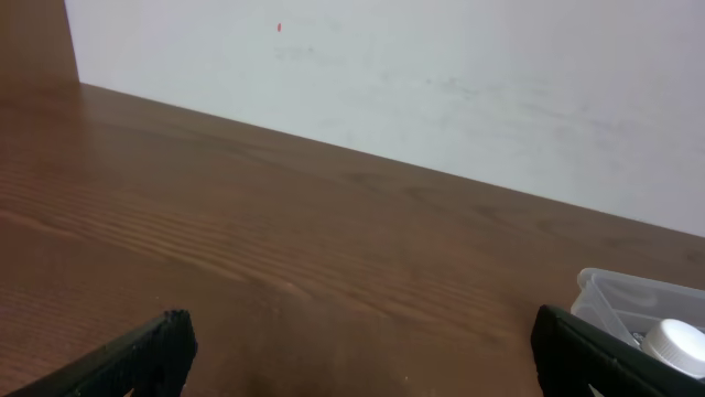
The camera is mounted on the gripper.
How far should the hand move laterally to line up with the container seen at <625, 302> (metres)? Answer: 0.216 right
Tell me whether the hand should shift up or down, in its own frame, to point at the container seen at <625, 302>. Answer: down
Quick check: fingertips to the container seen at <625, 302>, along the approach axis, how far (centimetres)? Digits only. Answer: 14.8
